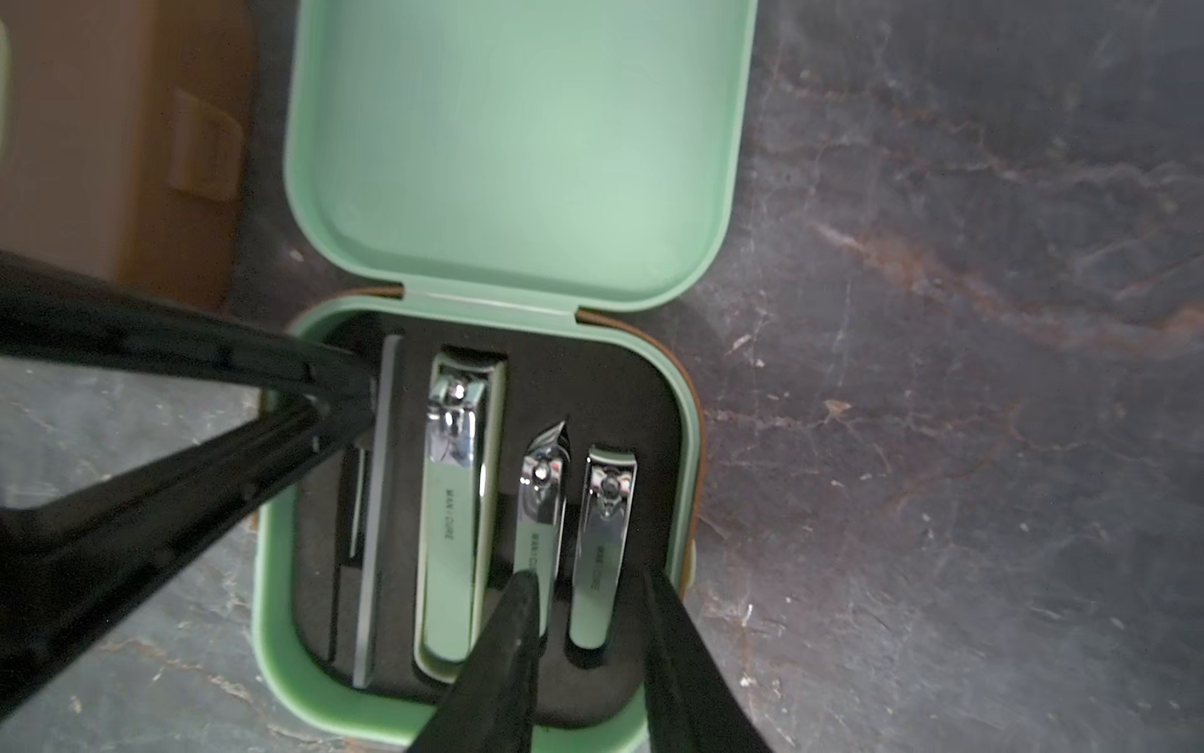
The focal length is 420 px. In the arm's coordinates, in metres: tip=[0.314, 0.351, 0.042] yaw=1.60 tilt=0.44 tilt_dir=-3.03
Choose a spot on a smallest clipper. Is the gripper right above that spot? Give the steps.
Smallest clipper: at (602, 542)
Spot straight below the gripper: (598, 557)
Gap right in the image: about 0.001 m
Gap up in the image: about 0.004 m
Image right, in the arm's axes = (cos(yaw), sin(yaw)) = (cos(1.60), sin(1.60)) = (-0.029, 1.000)
Image up, in the arm's axes = (-sin(yaw), cos(yaw)) = (-1.000, -0.029)
Move = gap right * image right + gap up * image up = 0.001 * (-0.029, 1.000) + 0.004 * (-1.000, -0.029) = (-0.004, 0.001) m
New position = tip + move = (0.314, 0.351) + (-0.004, 0.001) = (0.310, 0.352) m
Length of the move = sqrt((-0.004)^2 + 0.001^2) = 0.004 m
Lined up (within 0.02 m)? 0.004 < 0.02, so yes
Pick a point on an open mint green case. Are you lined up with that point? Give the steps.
Open mint green case: at (496, 162)
Spot straight below the gripper: (598, 557)
Gap right in the image: about -0.029 m
Gap up in the image: about 0.102 m
Image right, in the arm's axes = (cos(yaw), sin(yaw)) = (cos(1.60), sin(1.60)) = (-0.029, 1.000)
Image up, in the arm's axes = (-sin(yaw), cos(yaw)) = (-1.000, -0.029)
Move = gap right * image right + gap up * image up = -0.029 * (-0.029, 1.000) + 0.102 * (-1.000, -0.029) = (-0.101, -0.032) m
New position = tip + move = (0.314, 0.351) + (-0.101, -0.032) = (0.213, 0.319) m
Length of the move = sqrt((-0.101)^2 + (-0.032)^2) = 0.106 m
Lined up (within 0.02 m)? 0.106 >= 0.02, so no
